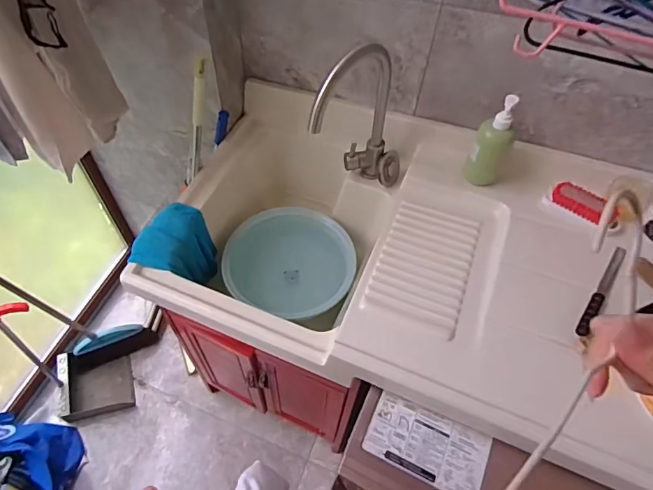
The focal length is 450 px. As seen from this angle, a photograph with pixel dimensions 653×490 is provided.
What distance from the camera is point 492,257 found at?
0.913 meters

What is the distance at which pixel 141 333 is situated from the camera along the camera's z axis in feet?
5.542

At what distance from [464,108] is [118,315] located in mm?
1503

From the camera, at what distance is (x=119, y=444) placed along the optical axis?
1483 millimetres

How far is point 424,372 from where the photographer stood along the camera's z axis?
75.9cm

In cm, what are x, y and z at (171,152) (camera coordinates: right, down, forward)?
(-46.5, -27.7, 129.1)

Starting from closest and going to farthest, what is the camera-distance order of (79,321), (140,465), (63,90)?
(63,90), (140,465), (79,321)

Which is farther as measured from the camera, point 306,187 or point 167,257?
point 306,187

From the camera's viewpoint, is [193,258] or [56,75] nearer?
[56,75]

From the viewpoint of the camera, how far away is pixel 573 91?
892 mm

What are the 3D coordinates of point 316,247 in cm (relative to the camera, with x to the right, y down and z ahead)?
(-3.0, 0.6, 113.4)

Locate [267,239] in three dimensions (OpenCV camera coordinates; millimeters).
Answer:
(-152, -13, 1122)

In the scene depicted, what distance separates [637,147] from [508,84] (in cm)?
27.9

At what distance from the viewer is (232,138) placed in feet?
3.868

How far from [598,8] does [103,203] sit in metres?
1.643

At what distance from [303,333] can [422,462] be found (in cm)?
29.8

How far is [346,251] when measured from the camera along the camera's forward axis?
1.107m

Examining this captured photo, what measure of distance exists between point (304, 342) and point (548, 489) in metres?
0.453

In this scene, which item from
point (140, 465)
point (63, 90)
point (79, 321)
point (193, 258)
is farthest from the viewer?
point (79, 321)

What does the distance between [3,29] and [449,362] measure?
35.41 inches

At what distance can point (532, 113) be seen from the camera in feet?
3.202

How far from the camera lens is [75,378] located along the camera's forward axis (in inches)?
60.83
